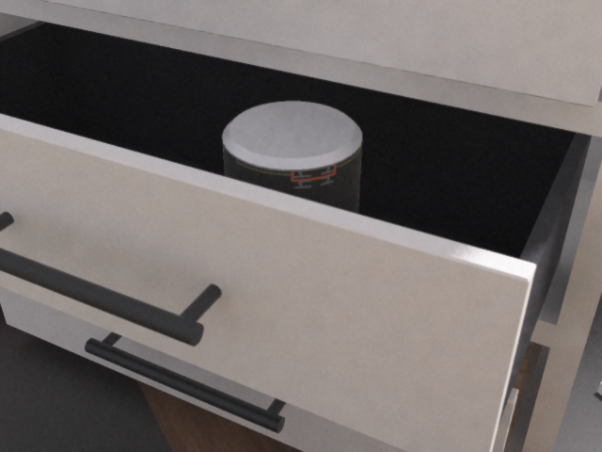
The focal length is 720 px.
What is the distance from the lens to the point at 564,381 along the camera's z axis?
437mm

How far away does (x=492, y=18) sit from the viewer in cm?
33.5

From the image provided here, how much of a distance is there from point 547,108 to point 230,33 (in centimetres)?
17.8

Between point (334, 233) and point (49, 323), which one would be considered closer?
point (334, 233)

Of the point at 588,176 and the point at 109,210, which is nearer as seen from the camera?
the point at 109,210

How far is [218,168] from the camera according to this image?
0.56 metres

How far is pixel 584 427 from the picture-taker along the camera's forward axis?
0.56 meters

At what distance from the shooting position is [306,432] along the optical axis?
500mm

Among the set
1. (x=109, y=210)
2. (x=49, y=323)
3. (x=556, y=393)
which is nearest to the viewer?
(x=109, y=210)

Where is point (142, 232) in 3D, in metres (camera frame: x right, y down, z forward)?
(-0.078, 0.003, 0.353)

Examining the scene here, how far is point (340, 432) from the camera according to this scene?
0.48 metres

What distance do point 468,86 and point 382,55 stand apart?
0.155 ft

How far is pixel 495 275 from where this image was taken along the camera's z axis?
269 mm

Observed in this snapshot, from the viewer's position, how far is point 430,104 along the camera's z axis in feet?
1.48

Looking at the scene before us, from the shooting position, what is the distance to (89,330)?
564 millimetres

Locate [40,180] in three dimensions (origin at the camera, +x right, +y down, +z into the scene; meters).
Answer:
(-0.134, -0.023, 0.370)

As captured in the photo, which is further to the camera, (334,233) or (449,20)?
(449,20)

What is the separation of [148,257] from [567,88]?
0.715ft

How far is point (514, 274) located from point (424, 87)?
0.15m

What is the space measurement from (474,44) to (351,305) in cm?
14.0

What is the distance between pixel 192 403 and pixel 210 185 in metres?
0.28

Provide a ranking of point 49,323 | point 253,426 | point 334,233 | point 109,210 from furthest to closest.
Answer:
1. point 49,323
2. point 253,426
3. point 109,210
4. point 334,233

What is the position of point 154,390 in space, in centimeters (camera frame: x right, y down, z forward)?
(-11.9, 13.4, 58.6)
